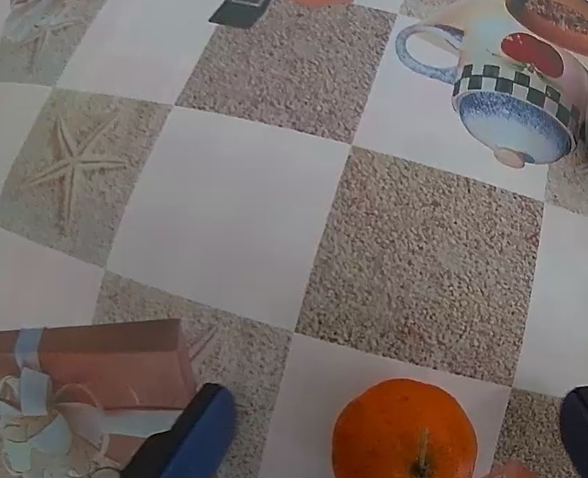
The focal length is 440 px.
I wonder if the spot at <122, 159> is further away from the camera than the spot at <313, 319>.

yes

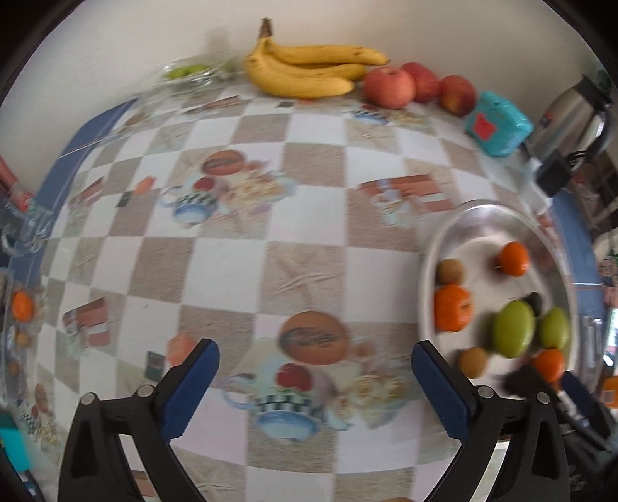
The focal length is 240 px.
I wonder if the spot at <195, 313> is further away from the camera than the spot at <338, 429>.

yes

